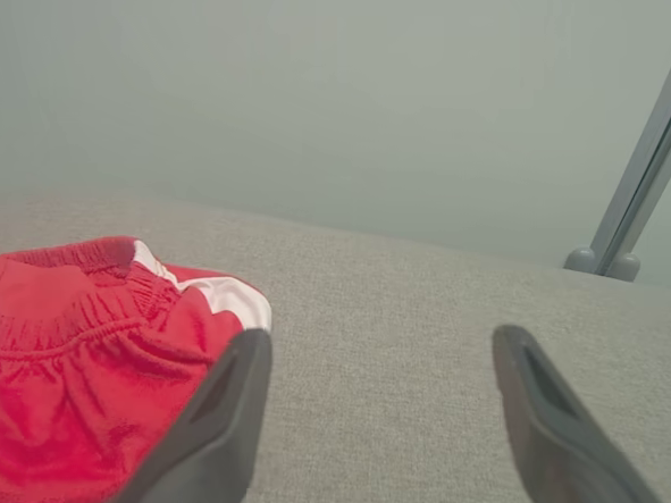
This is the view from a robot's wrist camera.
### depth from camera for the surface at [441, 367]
The surface at [441, 367] sits about 30.4 centimetres away.

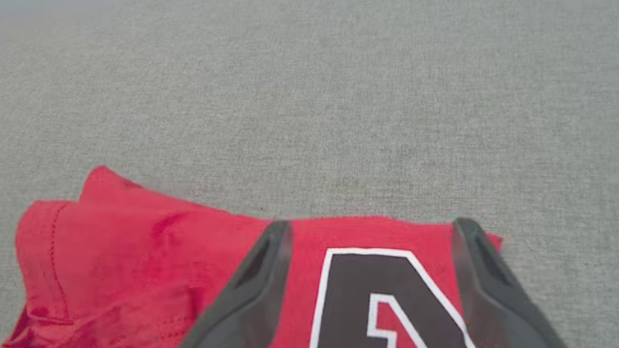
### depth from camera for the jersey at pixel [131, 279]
The jersey at pixel [131, 279] sits about 18.4 centimetres away.

